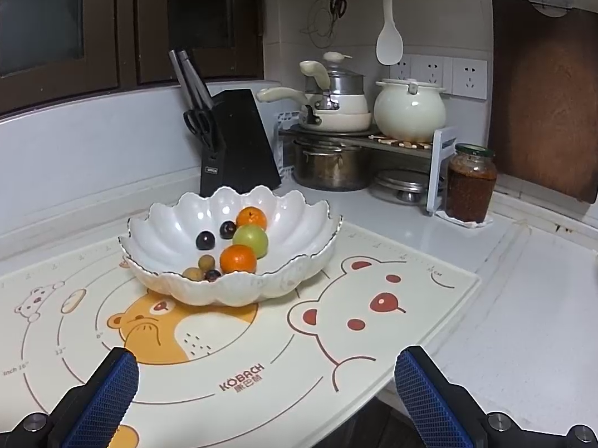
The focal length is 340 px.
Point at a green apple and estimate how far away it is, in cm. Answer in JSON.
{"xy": [250, 239], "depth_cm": 45.4}
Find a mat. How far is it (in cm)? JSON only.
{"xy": [206, 388], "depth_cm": 28.4}
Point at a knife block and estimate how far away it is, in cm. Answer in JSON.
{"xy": [239, 143], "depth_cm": 66.9}
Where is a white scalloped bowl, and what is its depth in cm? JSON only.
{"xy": [306, 226], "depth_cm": 50.1}
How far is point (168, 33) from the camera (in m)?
0.649
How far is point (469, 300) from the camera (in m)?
0.378
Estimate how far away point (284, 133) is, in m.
0.800
